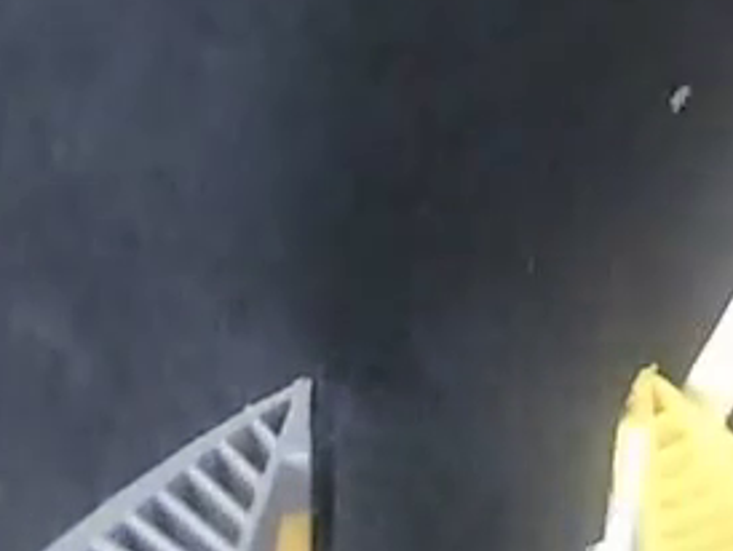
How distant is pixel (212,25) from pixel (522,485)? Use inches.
My estimate is 2.3 inches.
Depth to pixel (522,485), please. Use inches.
Its depth is about 5.3 inches.
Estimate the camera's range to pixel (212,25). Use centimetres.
Somewhere near 12.1 centimetres.
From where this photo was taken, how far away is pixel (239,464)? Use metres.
It's about 0.114 metres away.
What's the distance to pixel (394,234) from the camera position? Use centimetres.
Estimated at 12.6 centimetres.
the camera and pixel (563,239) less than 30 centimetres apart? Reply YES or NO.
YES
